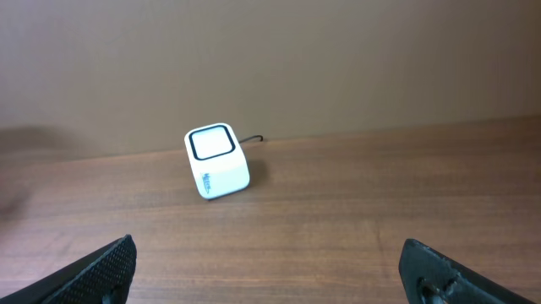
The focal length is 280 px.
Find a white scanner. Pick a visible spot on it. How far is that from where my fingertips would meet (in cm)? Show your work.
Where the fingertips would meet: at (267, 251), depth ≈ 9.5 cm
White scanner: at (216, 157), depth ≈ 45.7 cm
Forward = object depth - fingertip depth = 45.7 - 9.5 = 36.2 cm
Right of the fingertips ≈ -8.5 cm
Down from the fingertips ≈ -2.5 cm
Straight-line distance = √(forward² + right² + down²) = √(36.2² + (-8.5)² + (-2.5)²) = 37.3 cm
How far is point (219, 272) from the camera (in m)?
0.321
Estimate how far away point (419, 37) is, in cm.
50.2
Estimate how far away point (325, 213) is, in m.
0.384
